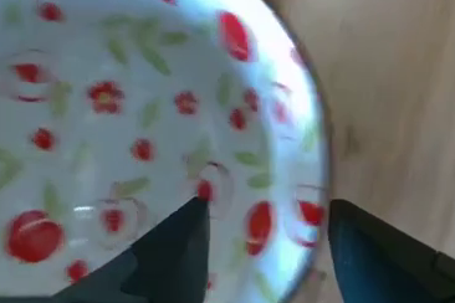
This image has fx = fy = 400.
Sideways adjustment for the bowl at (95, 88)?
About 2.3 inches left, I think.
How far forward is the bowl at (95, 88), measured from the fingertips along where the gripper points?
1.4 inches from the fingertips.
